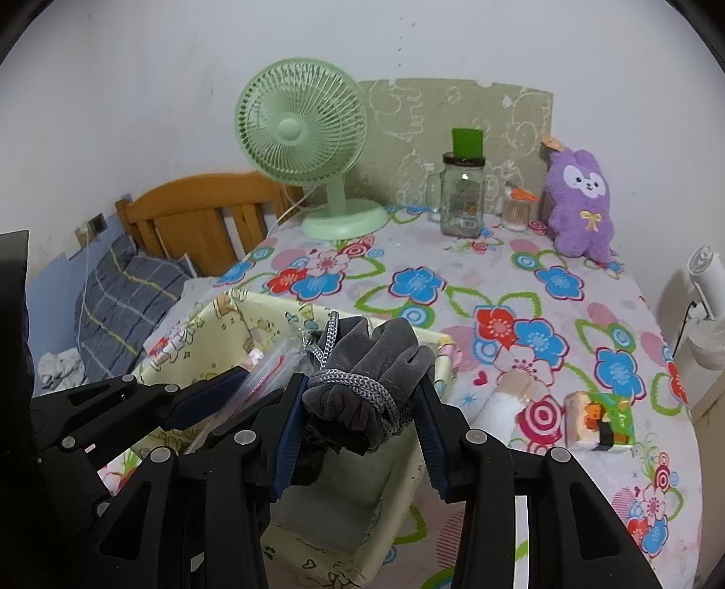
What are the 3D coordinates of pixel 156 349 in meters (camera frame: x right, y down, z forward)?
(-0.288, 0.074, 0.325)

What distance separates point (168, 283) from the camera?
785 millimetres

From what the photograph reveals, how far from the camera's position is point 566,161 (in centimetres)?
39.0

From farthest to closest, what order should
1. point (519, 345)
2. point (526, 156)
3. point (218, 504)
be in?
point (526, 156) → point (519, 345) → point (218, 504)

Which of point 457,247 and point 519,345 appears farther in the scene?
point 457,247

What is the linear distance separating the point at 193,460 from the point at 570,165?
0.602 metres

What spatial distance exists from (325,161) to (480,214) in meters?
0.262

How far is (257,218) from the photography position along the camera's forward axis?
0.734m

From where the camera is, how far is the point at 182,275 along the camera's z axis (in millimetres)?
833

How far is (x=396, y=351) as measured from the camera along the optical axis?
0.371ft

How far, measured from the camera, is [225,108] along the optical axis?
576mm

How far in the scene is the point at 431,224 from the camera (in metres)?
0.527

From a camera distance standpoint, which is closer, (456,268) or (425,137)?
(456,268)

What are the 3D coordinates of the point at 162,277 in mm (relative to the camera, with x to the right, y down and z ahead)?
(-658, -63, 792)

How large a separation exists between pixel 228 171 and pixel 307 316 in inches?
27.05

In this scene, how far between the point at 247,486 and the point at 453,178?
0.463m

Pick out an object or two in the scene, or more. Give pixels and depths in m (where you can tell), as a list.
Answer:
- wooden headboard (197,221): 0.806 m
- green desk fan (304,136): 0.365 m
- flowered tablecloth (551,315): 0.303 m
- purple plush bunny (580,205): 0.371 m
- white fan (712,306)
- small carton (597,421): 0.166 m

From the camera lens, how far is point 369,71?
0.456 metres
